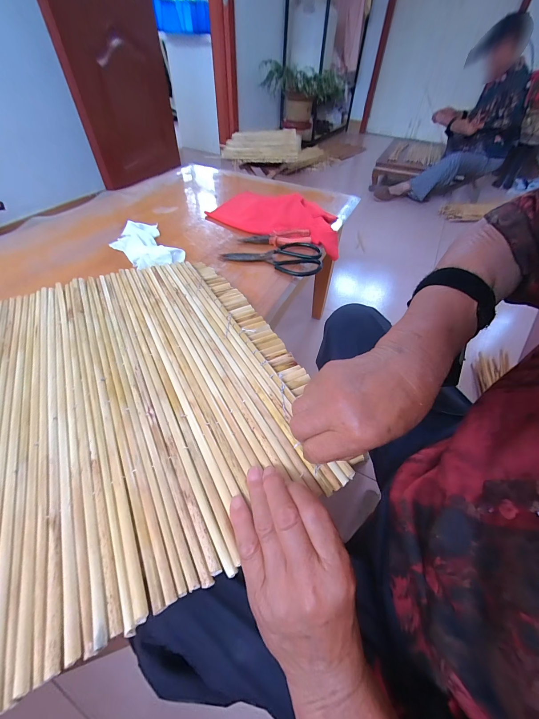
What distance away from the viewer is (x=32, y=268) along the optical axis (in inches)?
18.89

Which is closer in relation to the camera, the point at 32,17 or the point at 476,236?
the point at 476,236

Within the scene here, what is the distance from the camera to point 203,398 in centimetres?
29.6

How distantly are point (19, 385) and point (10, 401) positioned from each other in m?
0.021

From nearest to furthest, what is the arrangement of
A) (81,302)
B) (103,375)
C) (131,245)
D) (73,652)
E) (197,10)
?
(73,652)
(103,375)
(81,302)
(131,245)
(197,10)

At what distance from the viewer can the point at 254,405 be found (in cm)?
29.2

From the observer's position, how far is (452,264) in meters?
0.246

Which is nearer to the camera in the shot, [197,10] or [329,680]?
[329,680]

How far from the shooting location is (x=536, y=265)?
0.773 ft

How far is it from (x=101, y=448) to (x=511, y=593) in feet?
1.054

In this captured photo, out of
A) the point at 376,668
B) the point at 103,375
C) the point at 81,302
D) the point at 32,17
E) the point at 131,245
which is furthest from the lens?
the point at 32,17

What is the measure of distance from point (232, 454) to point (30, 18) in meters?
1.462

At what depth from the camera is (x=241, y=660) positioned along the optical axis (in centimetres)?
21.8

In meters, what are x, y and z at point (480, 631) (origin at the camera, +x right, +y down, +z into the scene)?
(0.137, 0.176, 0.178)

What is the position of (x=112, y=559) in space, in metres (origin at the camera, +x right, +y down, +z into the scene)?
(-0.115, 0.146, 0.201)

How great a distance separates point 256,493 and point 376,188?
1969 millimetres

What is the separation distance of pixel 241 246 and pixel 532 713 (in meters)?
0.632

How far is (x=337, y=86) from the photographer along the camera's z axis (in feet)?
6.090

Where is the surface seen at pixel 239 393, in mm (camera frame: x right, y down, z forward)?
(-33, 38, 301)

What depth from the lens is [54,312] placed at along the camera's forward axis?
38.5cm

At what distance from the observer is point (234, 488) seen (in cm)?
23.4

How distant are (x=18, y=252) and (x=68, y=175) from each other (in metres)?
1.020

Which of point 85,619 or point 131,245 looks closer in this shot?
point 85,619
